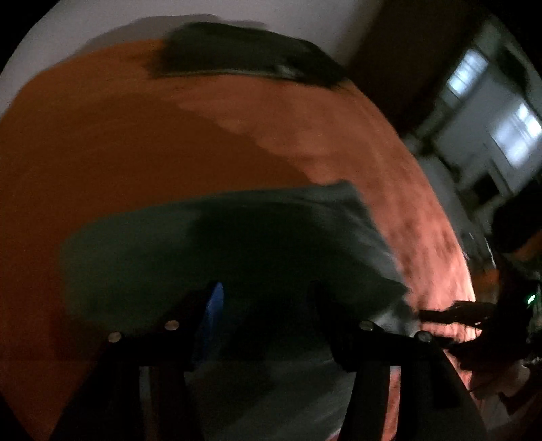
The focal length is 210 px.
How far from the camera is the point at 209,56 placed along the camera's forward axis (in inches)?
15.08

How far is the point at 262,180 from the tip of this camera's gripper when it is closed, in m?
0.190

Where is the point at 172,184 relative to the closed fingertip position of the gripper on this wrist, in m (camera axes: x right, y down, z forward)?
(-0.126, -0.094, 0.117)

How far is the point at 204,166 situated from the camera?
272 mm

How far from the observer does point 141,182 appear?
0.235 metres

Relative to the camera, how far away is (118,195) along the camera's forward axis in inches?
8.55

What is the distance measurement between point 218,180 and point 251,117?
167 mm

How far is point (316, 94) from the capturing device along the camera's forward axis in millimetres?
483

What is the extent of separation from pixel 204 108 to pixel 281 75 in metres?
0.291

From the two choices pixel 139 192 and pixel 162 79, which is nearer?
pixel 139 192

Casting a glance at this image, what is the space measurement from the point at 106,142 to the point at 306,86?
521 mm

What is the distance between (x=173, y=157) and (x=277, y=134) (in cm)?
18.3

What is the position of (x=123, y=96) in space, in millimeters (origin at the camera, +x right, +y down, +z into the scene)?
(-314, -285, 299)

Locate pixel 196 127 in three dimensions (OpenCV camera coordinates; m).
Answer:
(-0.120, -0.169, 0.302)

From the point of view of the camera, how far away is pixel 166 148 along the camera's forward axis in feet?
0.881

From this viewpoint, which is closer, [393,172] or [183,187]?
[183,187]

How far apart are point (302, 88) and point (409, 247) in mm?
480

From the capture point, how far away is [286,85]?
45.8 cm

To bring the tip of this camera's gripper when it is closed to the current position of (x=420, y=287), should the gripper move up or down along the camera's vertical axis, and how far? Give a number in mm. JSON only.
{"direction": "down", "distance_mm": 69}

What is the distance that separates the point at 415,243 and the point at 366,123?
0.361 meters

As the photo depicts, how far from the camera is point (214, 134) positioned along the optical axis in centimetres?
30.5

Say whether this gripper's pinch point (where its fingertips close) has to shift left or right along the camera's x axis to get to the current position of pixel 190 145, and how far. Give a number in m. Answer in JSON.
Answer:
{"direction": "left", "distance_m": 0.119}

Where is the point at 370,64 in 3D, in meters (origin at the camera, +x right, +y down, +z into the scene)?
(0.566, -0.914, 0.787)

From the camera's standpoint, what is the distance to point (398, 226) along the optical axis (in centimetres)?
33.5

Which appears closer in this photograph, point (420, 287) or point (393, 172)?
point (420, 287)
